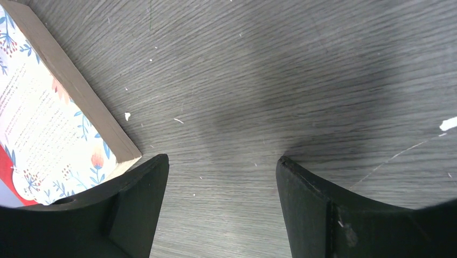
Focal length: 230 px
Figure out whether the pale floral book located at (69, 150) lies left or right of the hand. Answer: Left.
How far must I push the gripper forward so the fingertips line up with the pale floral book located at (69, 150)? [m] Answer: 0.046 metres.
